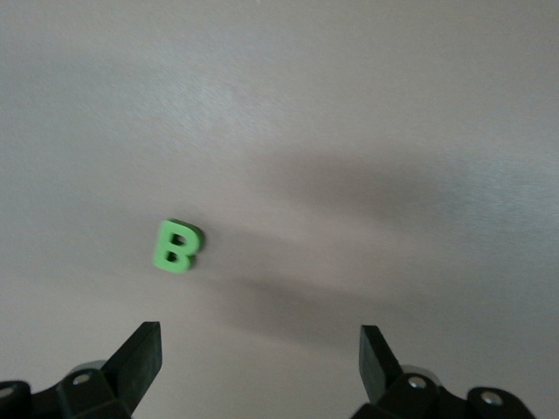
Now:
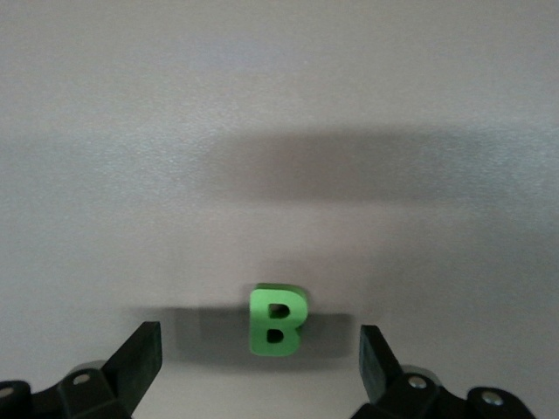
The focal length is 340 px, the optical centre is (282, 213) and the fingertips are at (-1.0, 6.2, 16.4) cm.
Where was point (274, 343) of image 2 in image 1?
[170, 261]
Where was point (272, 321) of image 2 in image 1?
[171, 245]
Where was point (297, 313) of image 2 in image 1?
[190, 245]
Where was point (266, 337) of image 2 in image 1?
[165, 255]
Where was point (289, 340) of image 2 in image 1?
[181, 262]
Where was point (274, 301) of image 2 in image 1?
[176, 232]
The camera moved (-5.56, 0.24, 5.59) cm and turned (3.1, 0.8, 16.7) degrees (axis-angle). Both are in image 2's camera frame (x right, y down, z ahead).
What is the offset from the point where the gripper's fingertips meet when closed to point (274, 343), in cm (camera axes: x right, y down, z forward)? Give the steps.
Match in image 1: (170, 261)
Lens distortion: small
With the camera's turn undone = (170, 261) rotated by (-3.1, -0.8, -16.7) degrees = (185, 311)
Parallax in x = 185 - 274 = -89 px
Pixels from centre = 185 - 282 = -97 px
Depth = (focal length * move right - pixels from centre * move ahead) / parallax = (340 * (-5.56) - (-97) * 5.59) / (-89) = (-1890.4 - (-542.23)) / (-89) = -1348.17 / (-89) = 15.1 cm
Right of the camera = (x - centre x) * depth / focal length = (274 - 282) * 15.1 / 340 = -0.4 cm
Down from the camera = (y - centre y) * depth / focal length = (343 - 213) * 15.1 / 340 = 5.8 cm
Offset = (right, down, depth) - fingertips = (-0.4, 5.8, 15.1) - (-1.0, 6.2, 16.4) = (0.6, -0.4, -1.3) cm
Between the fingers? yes
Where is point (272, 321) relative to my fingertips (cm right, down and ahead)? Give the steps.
Match in image 1: (171, 245)
Lens distortion: small
With the camera's turn undone = (171, 245) rotated by (-3.1, -0.8, -16.7) degrees = (182, 295)
Parallax in x = 182 - 272 = -90 px
Pixels from centre = 182 - 282 = -100 px
Depth = (focal length * move right - pixels from centre * move ahead) / parallax = (340 * (-5.56) - (-100) * 5.59) / (-90) = (-1890.4 - (-559)) / (-90) = -1331.4 / (-90) = 14.8 cm
Right of the camera = (x - centre x) * depth / focal length = (272 - 282) * 14.8 / 340 = -0.4 cm
Down from the camera = (y - centre y) * depth / focal length = (321 - 213) * 14.8 / 340 = 4.7 cm
Offset = (right, down, depth) - fingertips = (-0.4, 4.7, 14.8) - (-1.0, 6.2, 16.4) = (0.6, -1.5, -1.6) cm
Between the fingers? maybe
